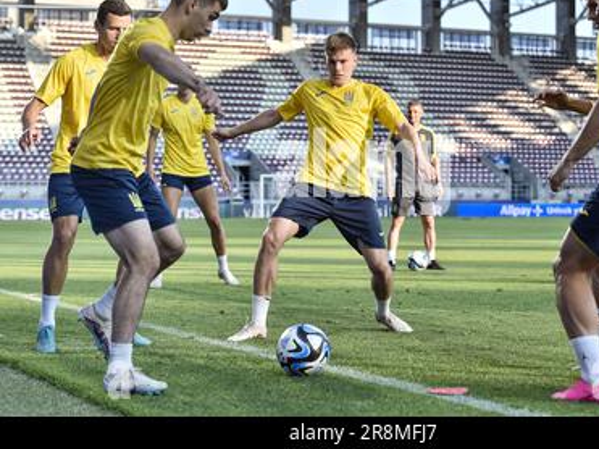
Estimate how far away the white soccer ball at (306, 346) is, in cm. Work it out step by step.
Opposite edges: (275, 349), (330, 349)
Actual size ≈ 30.7 cm
Apparent size = 330 - 275 = 55 px
Focal length ≈ 1100 px
Distance = focal length · actual size / apparent size = 1100 · 30.7 / 55 = 614.0 cm
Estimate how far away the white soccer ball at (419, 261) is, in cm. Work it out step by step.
Opposite edges: (407, 260), (429, 260)
Actual size ≈ 30.3 cm
Apparent size = 429 - 407 = 22 px
Distance = focal length · actual size / apparent size = 1100 · 30.3 / 22 = 1515.0 cm
